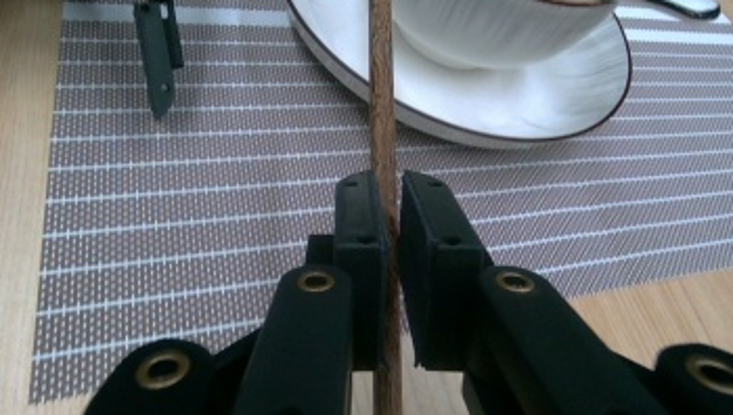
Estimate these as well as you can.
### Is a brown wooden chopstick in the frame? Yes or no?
yes

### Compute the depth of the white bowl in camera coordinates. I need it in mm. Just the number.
159

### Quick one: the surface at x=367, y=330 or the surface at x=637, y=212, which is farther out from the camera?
surface at x=637, y=212

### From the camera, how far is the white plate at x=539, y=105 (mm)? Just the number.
228

